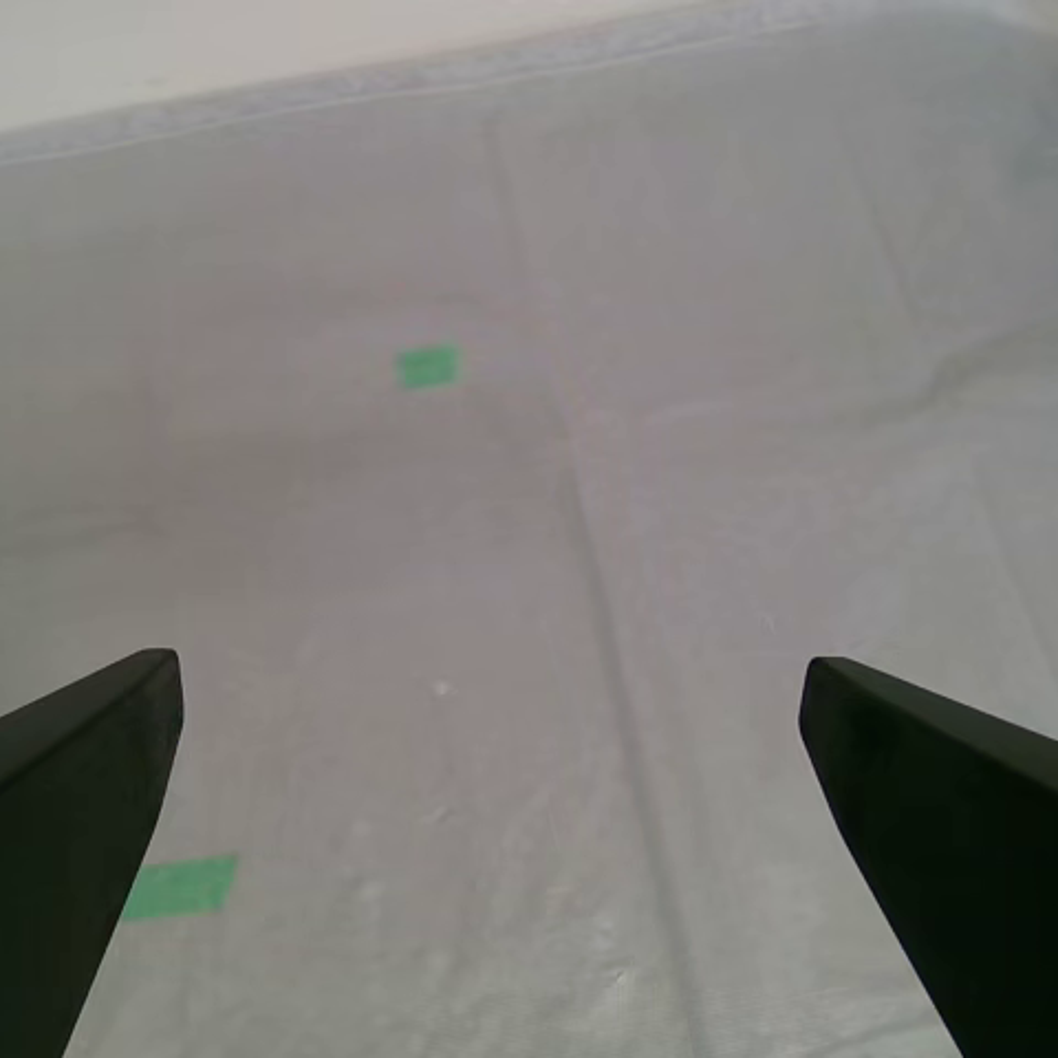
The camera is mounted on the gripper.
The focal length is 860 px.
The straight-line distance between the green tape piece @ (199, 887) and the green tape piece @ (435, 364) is twenty-five centimetres.
